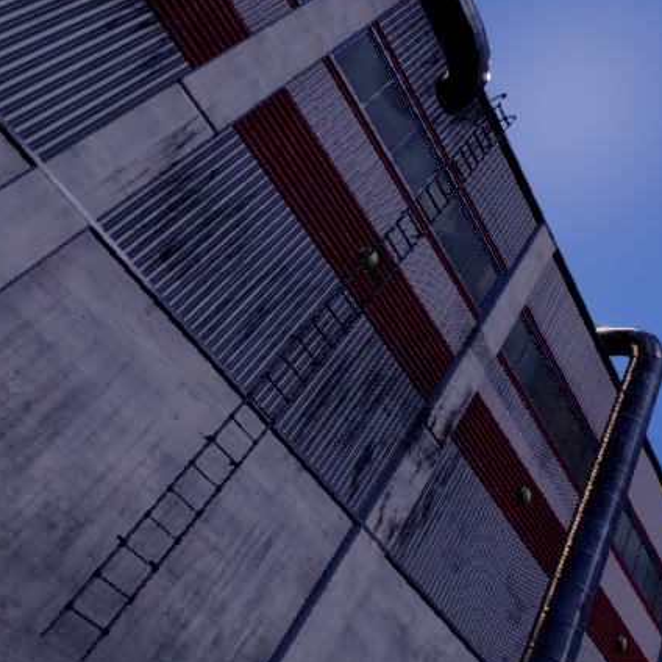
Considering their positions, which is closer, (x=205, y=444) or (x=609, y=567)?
(x=205, y=444)

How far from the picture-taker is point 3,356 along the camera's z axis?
6.32 meters

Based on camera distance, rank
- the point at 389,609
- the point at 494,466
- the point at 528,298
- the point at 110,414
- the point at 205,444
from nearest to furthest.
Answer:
the point at 110,414
the point at 205,444
the point at 389,609
the point at 494,466
the point at 528,298

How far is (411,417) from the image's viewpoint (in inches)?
431

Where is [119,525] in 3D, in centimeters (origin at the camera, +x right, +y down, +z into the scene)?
(-296, 270, 716)

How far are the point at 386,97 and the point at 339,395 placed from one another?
6.64 meters

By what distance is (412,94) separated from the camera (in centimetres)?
1125

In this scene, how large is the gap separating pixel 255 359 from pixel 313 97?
5161 millimetres

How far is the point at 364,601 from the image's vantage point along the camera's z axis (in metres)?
9.98

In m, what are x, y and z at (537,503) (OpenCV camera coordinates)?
(5.74, 4.74, 14.04)

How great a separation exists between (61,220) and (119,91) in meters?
2.22

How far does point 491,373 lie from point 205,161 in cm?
870

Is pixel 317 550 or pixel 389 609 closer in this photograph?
pixel 317 550

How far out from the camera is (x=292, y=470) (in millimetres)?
8996

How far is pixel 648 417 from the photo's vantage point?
1431cm

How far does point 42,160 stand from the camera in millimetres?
6590

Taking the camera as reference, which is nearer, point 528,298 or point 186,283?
point 186,283

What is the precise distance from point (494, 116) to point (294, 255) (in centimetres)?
759

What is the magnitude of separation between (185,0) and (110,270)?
461cm

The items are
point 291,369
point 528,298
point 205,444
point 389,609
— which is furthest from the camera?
point 528,298

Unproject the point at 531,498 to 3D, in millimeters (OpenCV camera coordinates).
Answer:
(5493, 4547, 13850)

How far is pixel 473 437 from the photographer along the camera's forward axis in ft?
40.4

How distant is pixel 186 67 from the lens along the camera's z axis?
786cm
